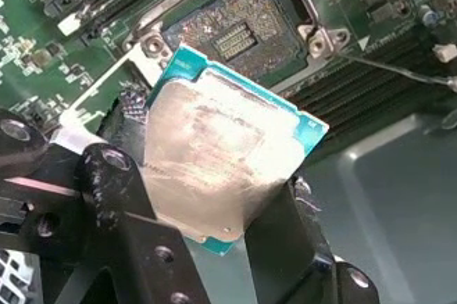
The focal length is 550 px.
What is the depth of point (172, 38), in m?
0.28
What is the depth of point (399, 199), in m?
0.28
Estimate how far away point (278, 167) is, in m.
0.14
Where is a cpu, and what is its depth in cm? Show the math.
Position in the image: (232, 153)
Endpoints: (146, 116), (274, 190)
Span in the image = sqrt((274 - 146)^2 + (190 - 116)^2) = 148 px
True span: about 3.9 cm
Depth = focal length * true span / span in the image = 550 * 3.9 / 148 = 14.5 cm
